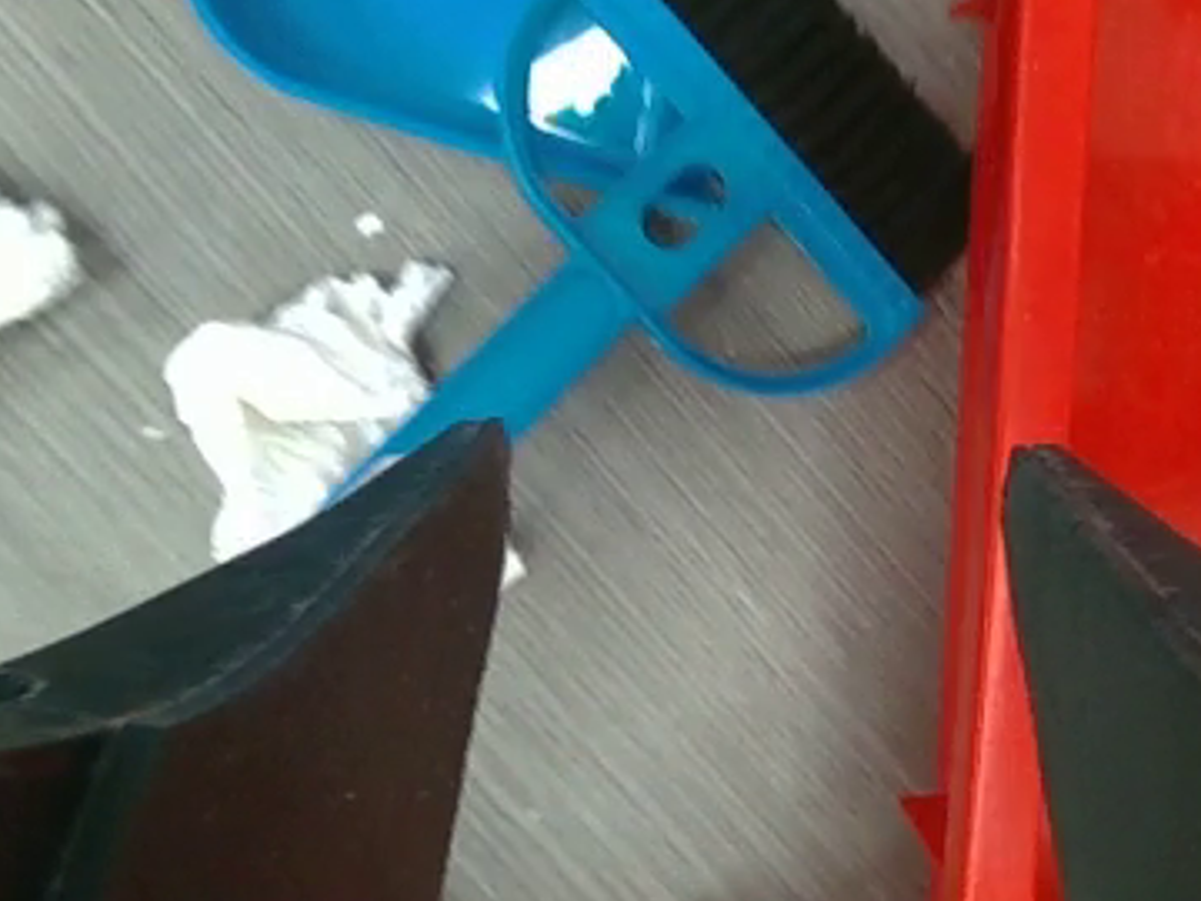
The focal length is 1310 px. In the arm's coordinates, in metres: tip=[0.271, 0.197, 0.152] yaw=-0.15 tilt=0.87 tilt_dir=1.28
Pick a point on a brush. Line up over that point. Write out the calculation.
Brush: at (772, 135)
Where the gripper would land: (659, 366)
Error right in the picture ≈ 0.022 m
Error up in the picture ≈ 0.049 m
Picture right, in the arm's axes = (cos(yaw), sin(yaw)) = (cos(-0.15), sin(-0.15)) = (0.989, -0.149)
Picture up, in the arm's axes = (-sin(yaw), cos(yaw)) = (0.149, 0.989)
Move = error right · picture right + error up · picture up = 0.022 · (0.989, -0.149) + 0.049 · (0.149, 0.989) = (0.029, 0.045) m
Goal = tip + move = (0.271, 0.197) + (0.029, 0.045) = (0.300, 0.242) m
Distance to move = √(0.029² + 0.045²) = 0.054 m
Lined up before moving (within 0.02 m)? 0.054 ≥ 0.02, so no
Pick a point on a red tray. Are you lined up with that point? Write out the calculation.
Red tray: at (1172, 165)
Where the gripper would land: (659, 366)
Error right in the picture ≈ 0.116 m
Error up in the picture ≈ 0.046 m
Picture right, in the arm's axes = (cos(yaw), sin(yaw)) = (cos(-0.15), sin(-0.15)) = (0.989, -0.149)
Picture up, in the arm's axes = (-sin(yaw), cos(yaw)) = (0.149, 0.989)
Move = error right · picture right + error up · picture up = 0.116 · (0.989, -0.149) + 0.046 · (0.149, 0.989) = (0.122, 0.028) m
Goal = tip + move = (0.271, 0.197) + (0.122, 0.028) = (0.393, 0.225) m
Distance to move = √(0.122² + 0.028²) = 0.125 m
Lined up (within 0.02 m)? 0.125 ≥ 0.02, so no
